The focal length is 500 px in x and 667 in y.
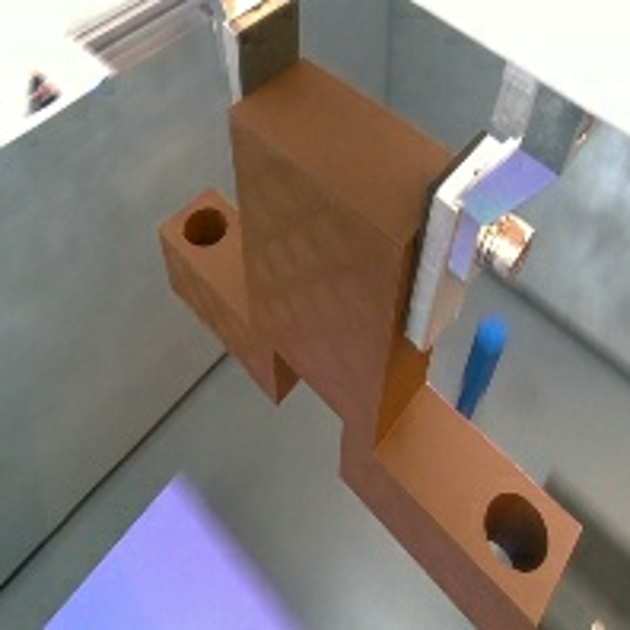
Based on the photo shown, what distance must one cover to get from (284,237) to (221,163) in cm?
34.4

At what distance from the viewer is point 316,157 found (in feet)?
0.436

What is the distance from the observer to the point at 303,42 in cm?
52.8

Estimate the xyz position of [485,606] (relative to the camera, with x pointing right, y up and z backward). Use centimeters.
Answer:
(5.6, -7.2, -16.2)

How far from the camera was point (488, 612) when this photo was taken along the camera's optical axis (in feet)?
0.534

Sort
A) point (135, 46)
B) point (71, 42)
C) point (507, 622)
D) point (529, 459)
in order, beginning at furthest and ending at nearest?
point (135, 46) > point (71, 42) > point (529, 459) > point (507, 622)

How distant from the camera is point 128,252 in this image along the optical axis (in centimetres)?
42.5

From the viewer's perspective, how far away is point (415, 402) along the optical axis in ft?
0.603

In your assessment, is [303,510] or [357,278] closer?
[357,278]

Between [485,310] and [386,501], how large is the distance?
37.0cm

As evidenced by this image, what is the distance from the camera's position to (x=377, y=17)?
1.919 ft

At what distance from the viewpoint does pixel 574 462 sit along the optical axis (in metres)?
0.432

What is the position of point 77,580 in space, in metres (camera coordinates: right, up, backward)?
(-0.184, -0.155, -0.379)

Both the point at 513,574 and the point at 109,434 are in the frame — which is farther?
the point at 109,434

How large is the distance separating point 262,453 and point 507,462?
290 mm

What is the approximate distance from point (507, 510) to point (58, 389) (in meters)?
0.349

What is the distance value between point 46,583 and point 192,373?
170 millimetres

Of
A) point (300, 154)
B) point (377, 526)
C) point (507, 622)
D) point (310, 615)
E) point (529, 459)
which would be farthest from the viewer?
point (529, 459)

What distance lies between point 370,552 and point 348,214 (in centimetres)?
31.4

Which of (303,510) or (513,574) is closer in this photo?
(513,574)

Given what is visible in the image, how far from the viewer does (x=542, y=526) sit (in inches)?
6.39

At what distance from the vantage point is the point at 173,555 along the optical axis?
336 millimetres

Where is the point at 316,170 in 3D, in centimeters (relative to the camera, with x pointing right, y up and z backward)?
(0.0, 2.8, -13.0)
